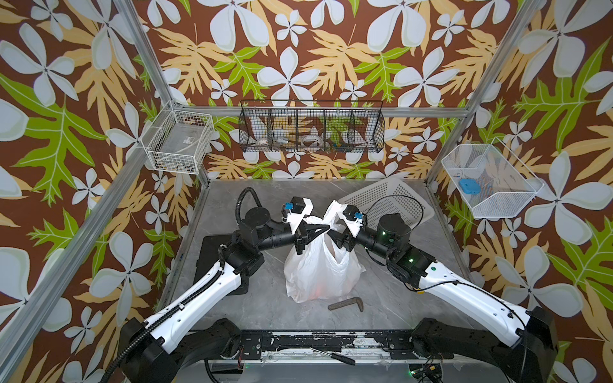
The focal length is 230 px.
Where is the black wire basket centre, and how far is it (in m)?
(282, 125), 1.009 m
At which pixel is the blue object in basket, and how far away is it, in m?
(469, 186), 0.841 m
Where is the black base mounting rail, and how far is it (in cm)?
(400, 340), 77.6 cm
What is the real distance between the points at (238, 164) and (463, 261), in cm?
112.7
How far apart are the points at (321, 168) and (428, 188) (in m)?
0.59
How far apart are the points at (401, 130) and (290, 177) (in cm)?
58.2
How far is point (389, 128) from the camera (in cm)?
103.3
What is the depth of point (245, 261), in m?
0.53
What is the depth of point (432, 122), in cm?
100.6
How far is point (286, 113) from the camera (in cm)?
93.6
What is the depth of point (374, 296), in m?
0.86
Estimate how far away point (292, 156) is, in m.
1.15
